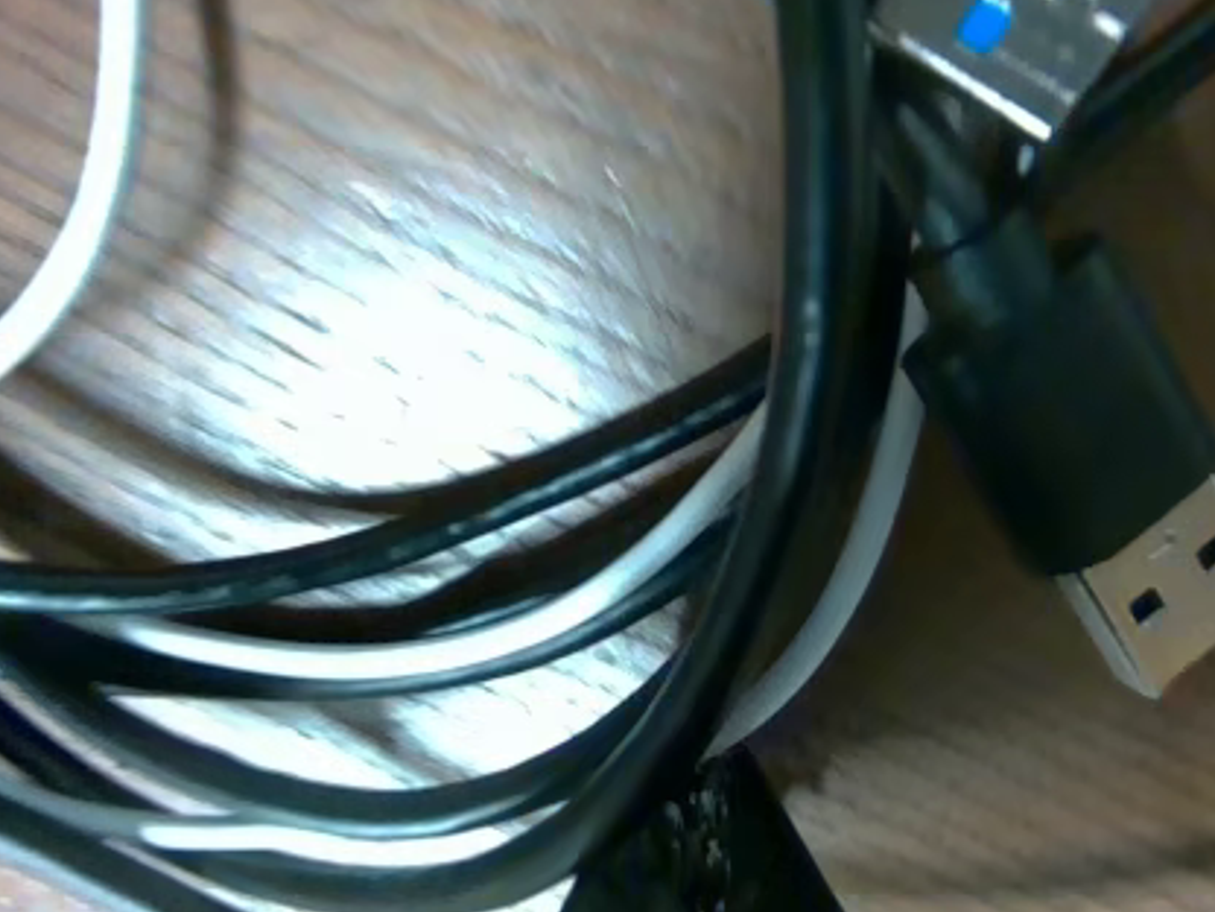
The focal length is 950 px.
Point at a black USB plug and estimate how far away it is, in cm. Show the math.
Location: (1038, 366)
Edges: (995, 508), (1187, 386)
Apparent size = sqrt((1187 - 995)^2 + (508 - 386)^2) = 227 px
Actual size: about 1.7 cm
Distance from the camera = focal length * actual size / apparent size = 950 * 1.7 / 227 = 7.1 cm
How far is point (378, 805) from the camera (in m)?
0.098
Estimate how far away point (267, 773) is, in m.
0.102
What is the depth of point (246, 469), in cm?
9.6
